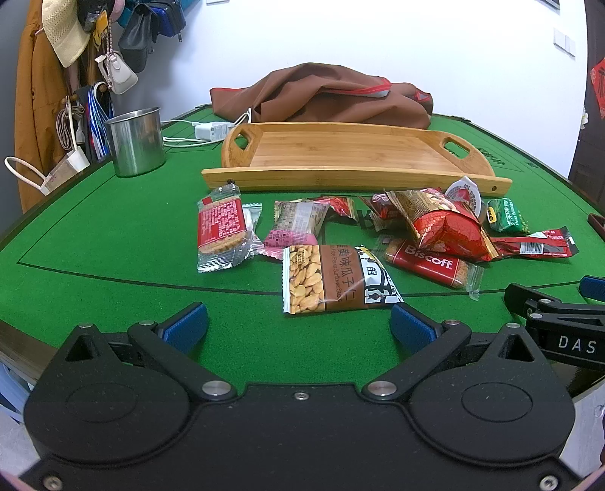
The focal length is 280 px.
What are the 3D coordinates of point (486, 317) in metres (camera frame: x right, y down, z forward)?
(0.122, 0.052, 0.152)

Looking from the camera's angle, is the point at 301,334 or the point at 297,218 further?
the point at 297,218

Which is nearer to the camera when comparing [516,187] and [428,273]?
[428,273]

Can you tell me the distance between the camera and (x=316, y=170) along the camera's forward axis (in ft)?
0.926

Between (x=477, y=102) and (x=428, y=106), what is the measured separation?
30.0 cm

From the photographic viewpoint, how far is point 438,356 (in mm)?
72

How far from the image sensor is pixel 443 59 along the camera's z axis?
78.3 centimetres

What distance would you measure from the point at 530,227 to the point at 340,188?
0.766 ft

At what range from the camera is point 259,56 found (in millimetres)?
831

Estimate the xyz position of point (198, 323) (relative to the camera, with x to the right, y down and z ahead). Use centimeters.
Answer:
(-5.2, 4.3, 13.2)

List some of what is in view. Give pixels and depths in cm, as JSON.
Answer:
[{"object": "red cracker pack", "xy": [221, 229], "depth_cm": 19.4}, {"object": "brown cloth", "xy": [321, 96], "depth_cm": 48.0}, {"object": "puffy red bag", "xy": [446, 227], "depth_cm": 17.7}, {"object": "sunflower-seed packet", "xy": [333, 278], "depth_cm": 16.8}, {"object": "pink packet", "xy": [297, 227], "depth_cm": 20.3}, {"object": "Biscoff pack", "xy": [427, 261], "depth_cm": 18.8}]

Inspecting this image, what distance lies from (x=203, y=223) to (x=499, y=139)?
85.4cm

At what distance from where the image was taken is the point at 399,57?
80.4cm

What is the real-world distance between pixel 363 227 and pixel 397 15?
0.943 meters

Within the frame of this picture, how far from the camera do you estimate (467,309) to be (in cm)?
15.9

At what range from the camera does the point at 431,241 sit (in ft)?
0.572

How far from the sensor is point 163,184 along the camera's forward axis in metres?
0.329

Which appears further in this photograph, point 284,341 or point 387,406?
point 284,341
